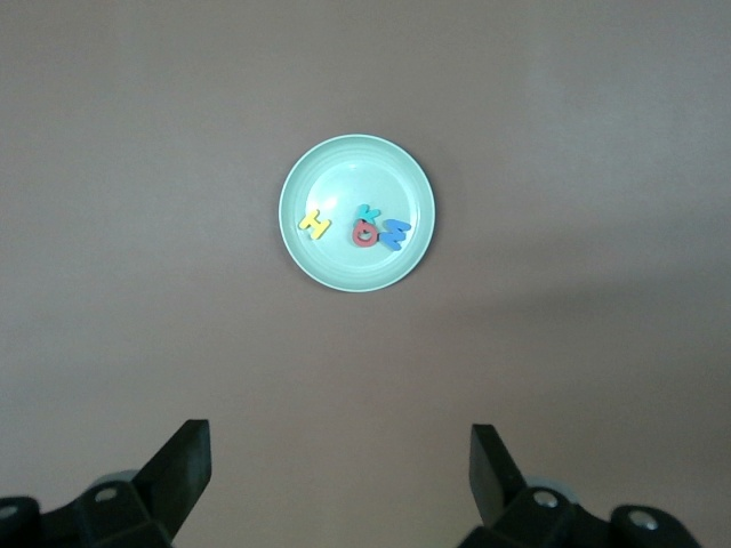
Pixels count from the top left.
What does the pale green round shallow plate at (x=354, y=176) measure across (cm)? A rough figure will do. Tell me briefly. Answer: The pale green round shallow plate at (x=354, y=176): about 20 centimeters.
